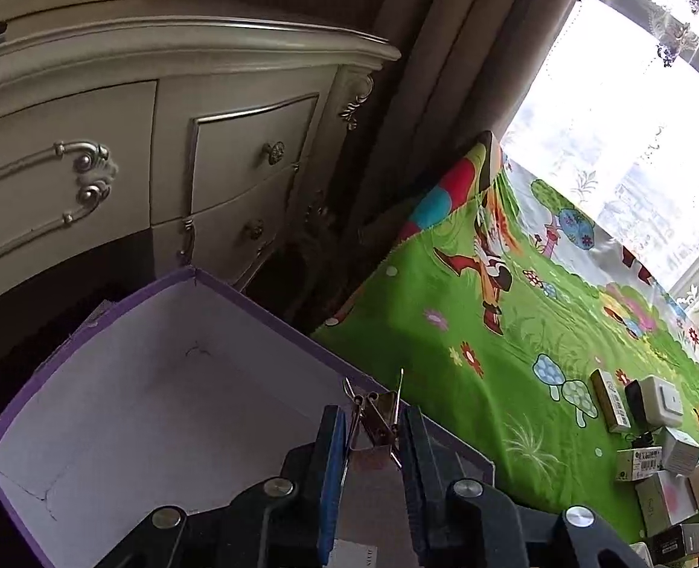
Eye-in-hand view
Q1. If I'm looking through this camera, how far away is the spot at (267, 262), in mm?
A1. 631 millimeters.

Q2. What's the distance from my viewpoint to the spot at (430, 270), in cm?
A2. 34.2 centimeters.

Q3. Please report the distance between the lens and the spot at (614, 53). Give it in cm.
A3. 49.0 centimeters.

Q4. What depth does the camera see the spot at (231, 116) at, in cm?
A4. 31.7 centimeters.

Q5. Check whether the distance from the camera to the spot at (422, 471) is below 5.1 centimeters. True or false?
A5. False.

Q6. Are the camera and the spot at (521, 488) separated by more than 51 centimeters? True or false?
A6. False.

